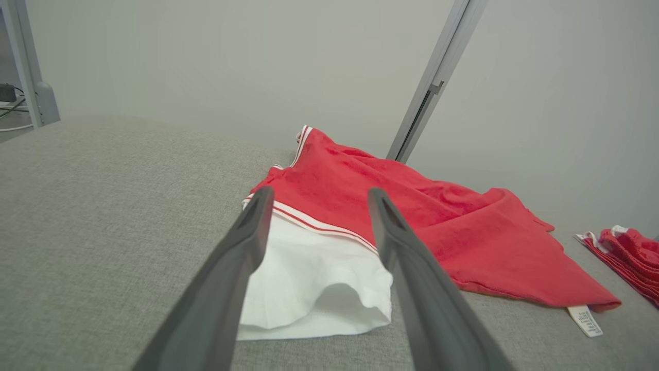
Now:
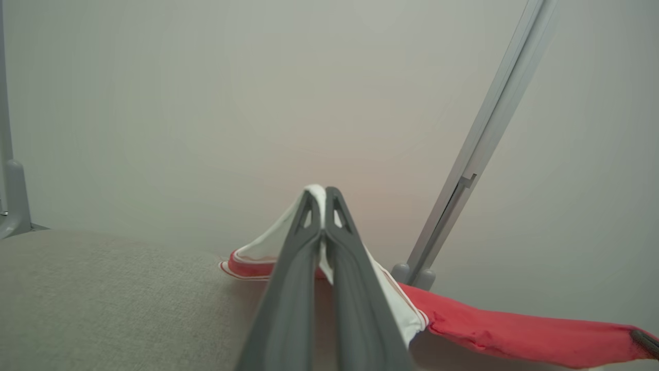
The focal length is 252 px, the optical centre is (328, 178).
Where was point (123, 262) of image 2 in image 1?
[164, 125]
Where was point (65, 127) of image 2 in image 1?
[86, 47]
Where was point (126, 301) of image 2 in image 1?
[173, 140]
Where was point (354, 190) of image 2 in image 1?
[338, 98]
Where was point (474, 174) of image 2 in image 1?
[442, 81]
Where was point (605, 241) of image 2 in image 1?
[556, 145]
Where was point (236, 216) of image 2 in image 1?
[240, 124]
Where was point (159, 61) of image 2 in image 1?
out of view
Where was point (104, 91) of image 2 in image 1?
[116, 11]
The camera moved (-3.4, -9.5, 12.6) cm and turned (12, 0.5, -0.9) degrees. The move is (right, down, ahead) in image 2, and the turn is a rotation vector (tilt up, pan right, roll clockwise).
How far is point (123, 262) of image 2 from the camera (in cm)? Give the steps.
Same point in image 1: (164, 125)
Lens distortion: too large to triangulate
Estimated depth ~ 26.6 cm
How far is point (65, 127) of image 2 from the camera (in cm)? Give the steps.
Same point in image 1: (86, 47)
Lens distortion: too large to triangulate
Estimated depth ~ 53.0 cm
